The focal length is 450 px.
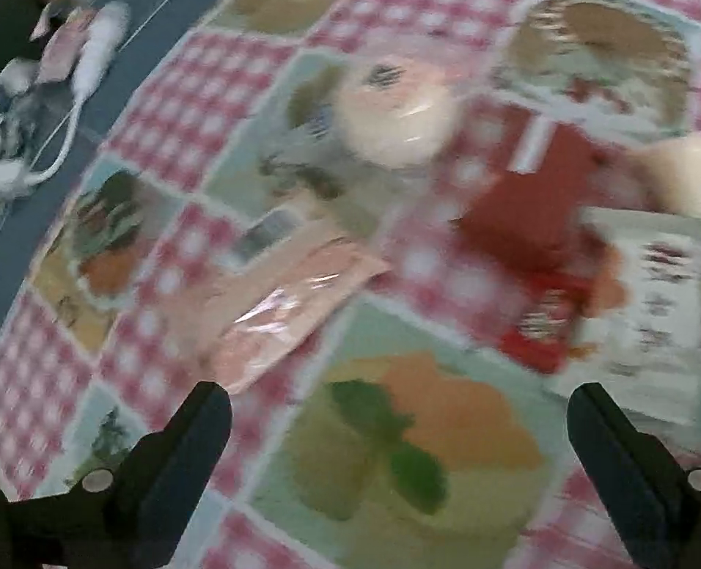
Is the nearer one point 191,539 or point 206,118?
point 191,539

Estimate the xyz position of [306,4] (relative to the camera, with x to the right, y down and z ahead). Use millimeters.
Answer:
(-38, -208, 291)

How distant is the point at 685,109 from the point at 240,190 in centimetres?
25.7

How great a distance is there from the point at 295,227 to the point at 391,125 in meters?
0.061

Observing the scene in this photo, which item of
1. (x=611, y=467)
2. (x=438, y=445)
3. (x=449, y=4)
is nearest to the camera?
(x=611, y=467)

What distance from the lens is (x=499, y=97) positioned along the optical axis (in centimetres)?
21.8

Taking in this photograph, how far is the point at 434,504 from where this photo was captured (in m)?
0.171

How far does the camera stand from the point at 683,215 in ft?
0.512

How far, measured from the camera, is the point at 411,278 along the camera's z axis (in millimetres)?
204

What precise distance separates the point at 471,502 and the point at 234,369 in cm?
11.4

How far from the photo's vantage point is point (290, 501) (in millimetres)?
189

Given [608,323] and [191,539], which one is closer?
[608,323]

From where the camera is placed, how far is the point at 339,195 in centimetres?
22.9

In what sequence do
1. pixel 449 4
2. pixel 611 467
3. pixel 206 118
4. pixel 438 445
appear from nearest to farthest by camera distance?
1. pixel 611 467
2. pixel 438 445
3. pixel 449 4
4. pixel 206 118

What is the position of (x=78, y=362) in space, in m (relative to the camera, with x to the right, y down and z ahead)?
(-0.178, 0.052, 0.252)

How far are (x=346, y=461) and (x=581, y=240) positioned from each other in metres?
0.142

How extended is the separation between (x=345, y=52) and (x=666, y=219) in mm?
211

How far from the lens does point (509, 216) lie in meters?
0.174

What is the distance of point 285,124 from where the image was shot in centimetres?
25.5

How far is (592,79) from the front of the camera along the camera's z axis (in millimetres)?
204

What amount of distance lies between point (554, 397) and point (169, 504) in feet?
0.498

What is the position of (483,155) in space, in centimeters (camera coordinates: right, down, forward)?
(6.6, -6.5, 21.2)

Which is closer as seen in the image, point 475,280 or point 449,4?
point 475,280
